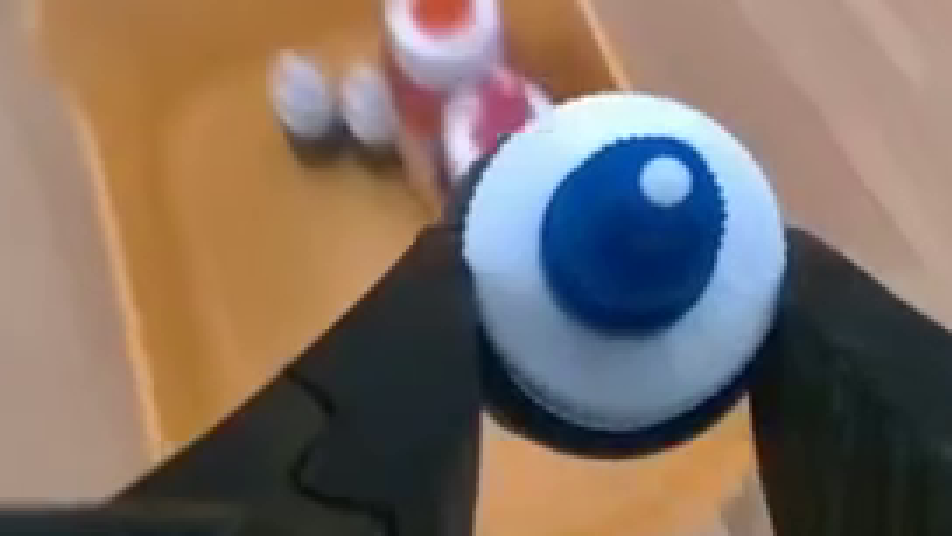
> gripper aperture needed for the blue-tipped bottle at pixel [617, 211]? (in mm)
about 26 mm
